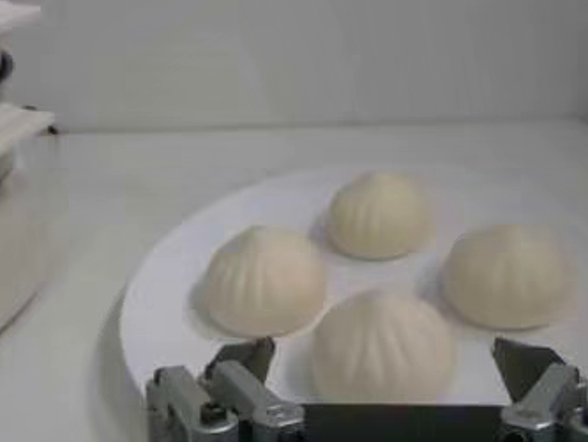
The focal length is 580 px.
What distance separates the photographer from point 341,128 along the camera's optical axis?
67.5cm

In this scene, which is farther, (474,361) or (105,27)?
(105,27)

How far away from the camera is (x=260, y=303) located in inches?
13.54

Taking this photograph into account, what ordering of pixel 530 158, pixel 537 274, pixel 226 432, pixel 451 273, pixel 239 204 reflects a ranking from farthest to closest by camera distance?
pixel 530 158 > pixel 239 204 > pixel 451 273 > pixel 537 274 > pixel 226 432

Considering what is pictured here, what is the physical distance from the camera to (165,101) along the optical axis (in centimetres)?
68.5

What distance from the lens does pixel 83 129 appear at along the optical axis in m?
0.710

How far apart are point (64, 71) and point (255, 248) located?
0.439m

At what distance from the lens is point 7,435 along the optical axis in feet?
1.071

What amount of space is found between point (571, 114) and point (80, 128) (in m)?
0.585

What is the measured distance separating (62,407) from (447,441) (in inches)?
10.24

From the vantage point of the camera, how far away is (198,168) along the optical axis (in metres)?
0.602

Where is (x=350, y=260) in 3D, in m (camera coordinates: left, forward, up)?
(-0.043, 0.428, -0.029)

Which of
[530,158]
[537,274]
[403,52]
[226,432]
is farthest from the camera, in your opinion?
[403,52]

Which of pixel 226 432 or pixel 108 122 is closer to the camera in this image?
pixel 226 432

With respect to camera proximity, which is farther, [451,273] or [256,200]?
[256,200]

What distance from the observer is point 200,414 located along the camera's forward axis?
14.9 centimetres

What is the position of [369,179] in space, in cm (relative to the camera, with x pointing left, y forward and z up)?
(-5.6, 42.1, 3.0)

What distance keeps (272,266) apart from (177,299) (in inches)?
2.90

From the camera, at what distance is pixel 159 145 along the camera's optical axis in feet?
2.165

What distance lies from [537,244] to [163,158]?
42.2 centimetres

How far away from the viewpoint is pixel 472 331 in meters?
0.348

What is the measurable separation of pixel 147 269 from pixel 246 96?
33.4 cm

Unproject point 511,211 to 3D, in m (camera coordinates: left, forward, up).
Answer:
(-0.169, 0.434, 0.008)
